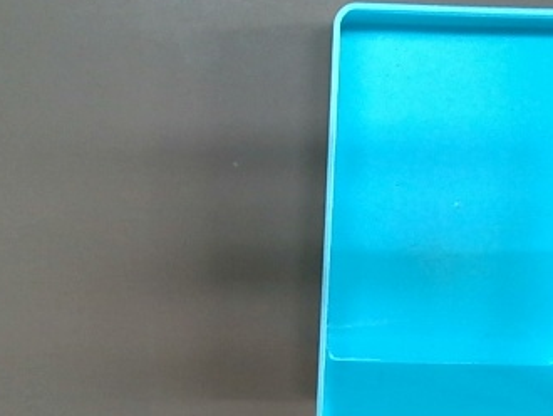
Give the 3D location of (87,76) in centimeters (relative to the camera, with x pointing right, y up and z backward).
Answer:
(-15.4, 10.7, -53.1)

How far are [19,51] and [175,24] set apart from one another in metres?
0.129

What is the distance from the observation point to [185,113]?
1.767 feet

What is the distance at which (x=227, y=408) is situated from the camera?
61.2 centimetres

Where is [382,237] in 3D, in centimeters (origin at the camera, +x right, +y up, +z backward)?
(9.3, -2.6, -56.7)

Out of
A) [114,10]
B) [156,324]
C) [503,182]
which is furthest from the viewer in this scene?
[156,324]

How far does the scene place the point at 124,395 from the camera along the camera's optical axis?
1.998 feet

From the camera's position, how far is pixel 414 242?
1.864 ft

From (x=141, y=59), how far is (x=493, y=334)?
393mm

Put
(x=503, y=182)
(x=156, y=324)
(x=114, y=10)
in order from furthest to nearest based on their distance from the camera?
(x=156, y=324) → (x=503, y=182) → (x=114, y=10)

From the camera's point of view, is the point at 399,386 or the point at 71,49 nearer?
the point at 71,49

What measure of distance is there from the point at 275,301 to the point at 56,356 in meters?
0.212

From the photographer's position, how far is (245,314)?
586mm

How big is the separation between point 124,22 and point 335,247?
10.10 inches

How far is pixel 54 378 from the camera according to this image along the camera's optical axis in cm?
60.5

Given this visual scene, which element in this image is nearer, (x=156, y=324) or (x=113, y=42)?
(x=113, y=42)

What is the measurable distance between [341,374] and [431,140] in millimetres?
221

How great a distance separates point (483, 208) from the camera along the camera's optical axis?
0.559 m

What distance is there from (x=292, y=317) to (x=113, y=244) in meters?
0.173

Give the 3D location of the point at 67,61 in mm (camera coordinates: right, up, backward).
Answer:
(-170, 119, -528)

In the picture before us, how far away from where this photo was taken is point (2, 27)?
1.712 feet

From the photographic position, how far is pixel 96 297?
1.913ft
